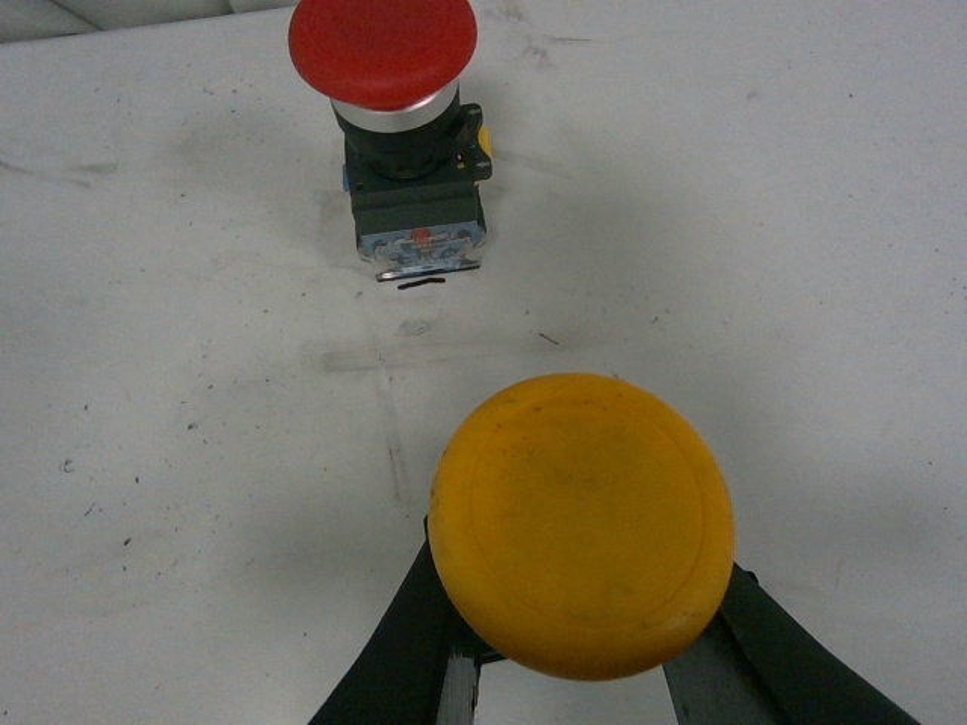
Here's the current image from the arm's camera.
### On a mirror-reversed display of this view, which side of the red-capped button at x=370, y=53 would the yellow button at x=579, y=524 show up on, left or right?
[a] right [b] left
b

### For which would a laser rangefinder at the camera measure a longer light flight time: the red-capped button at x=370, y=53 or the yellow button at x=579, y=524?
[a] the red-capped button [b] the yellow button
a

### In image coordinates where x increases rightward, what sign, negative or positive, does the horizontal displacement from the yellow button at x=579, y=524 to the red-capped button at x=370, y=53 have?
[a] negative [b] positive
a

